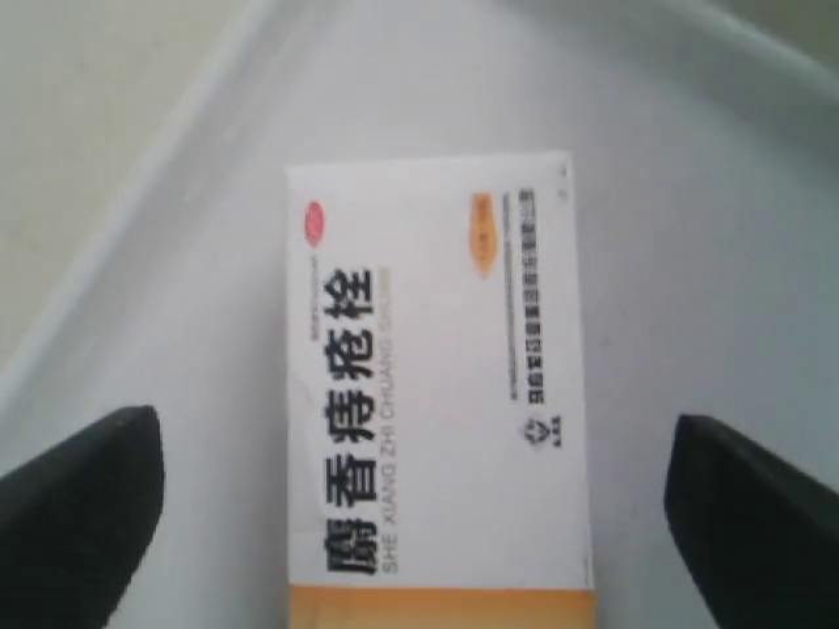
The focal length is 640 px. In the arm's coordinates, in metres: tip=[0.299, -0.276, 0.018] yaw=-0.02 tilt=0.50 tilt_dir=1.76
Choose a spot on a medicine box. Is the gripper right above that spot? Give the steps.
Medicine box: pixel (439, 380)
Spot straight below the gripper: (426, 457)
Offset right in the image ≈ 0.003 m
Offset up in the image ≈ 0.014 m
Image right, in the arm's axes = (cos(yaw), sin(yaw)) = (cos(-0.02), sin(-0.02)) = (1.000, -0.020)
Image up, in the arm's axes = (-sin(yaw), cos(yaw)) = (0.020, 1.000)
Move = offset right × image right + offset up × image up = 0.003 × (1.000, -0.020) + 0.014 × (0.020, 1.000) = (0.003, 0.014) m
Goal = tip + move = (0.299, -0.276) + (0.003, 0.014) = (0.302, -0.262) m
Length of the move = √(0.003² + 0.014²) = 0.014 m
Lined up (within 0.02 m)? 0.014 < 0.02, so yes
